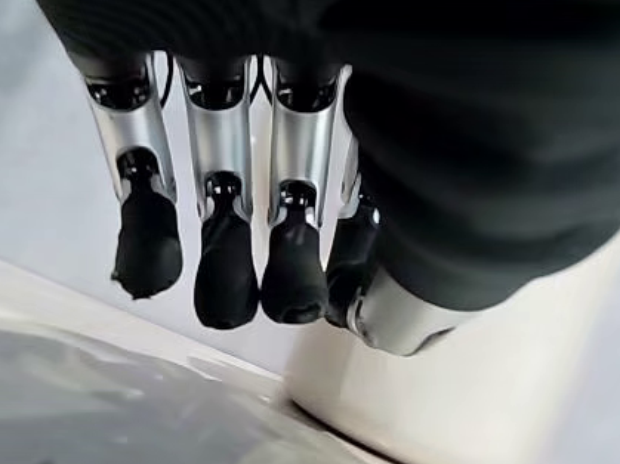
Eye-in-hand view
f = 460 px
The spot at 166,430 lies at roughly 7.2 centimetres from the camera.
Relative to the camera, the spot at 440,395 sits at a depth of 13.2 centimetres.
The distance from the camera to the spot at 22,420 comes out to 5.7 centimetres.
